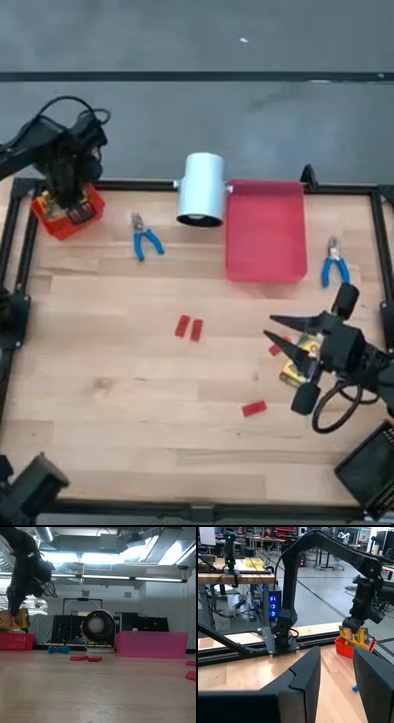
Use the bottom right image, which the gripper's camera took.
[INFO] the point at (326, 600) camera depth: 385.7 cm
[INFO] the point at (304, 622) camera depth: 280.9 cm
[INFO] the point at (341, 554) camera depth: 52.2 cm
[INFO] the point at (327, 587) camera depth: 475.3 cm
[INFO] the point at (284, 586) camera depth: 63.3 cm
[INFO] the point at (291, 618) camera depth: 66.4 cm
